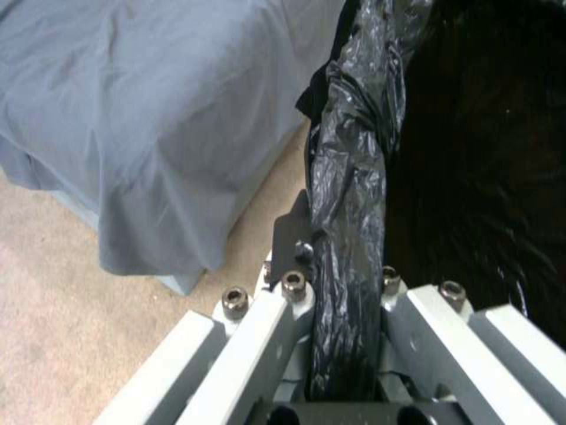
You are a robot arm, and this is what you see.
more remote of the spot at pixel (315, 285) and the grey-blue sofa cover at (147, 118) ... the grey-blue sofa cover at (147, 118)
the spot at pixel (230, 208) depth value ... 449 mm
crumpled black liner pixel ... (348, 195)
